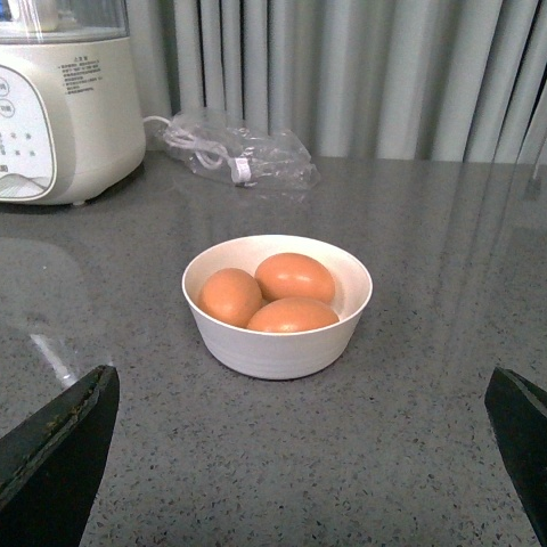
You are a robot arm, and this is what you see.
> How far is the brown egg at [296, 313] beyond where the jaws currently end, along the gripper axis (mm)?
The brown egg at [296, 313]: 138 mm.
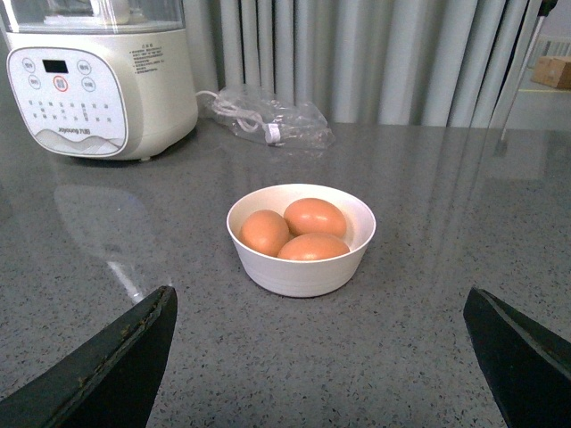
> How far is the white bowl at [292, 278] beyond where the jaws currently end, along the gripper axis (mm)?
The white bowl at [292, 278]: 120 mm.
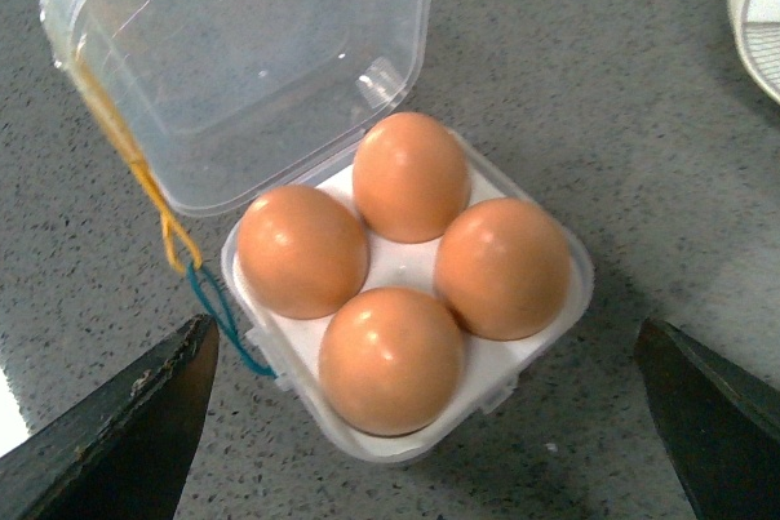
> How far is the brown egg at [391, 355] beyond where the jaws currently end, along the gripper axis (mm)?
The brown egg at [391, 355]: 21 mm.
